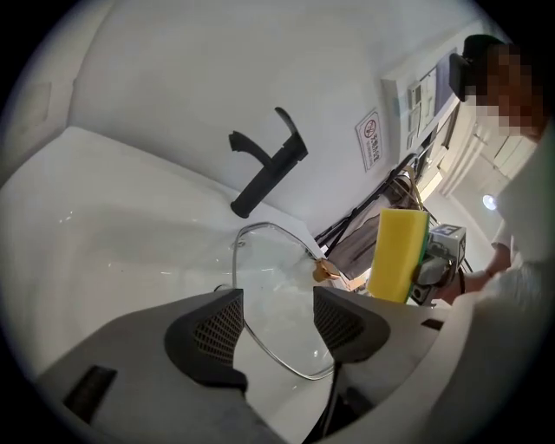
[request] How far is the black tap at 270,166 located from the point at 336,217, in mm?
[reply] 539 millimeters
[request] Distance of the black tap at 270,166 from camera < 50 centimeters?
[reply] yes
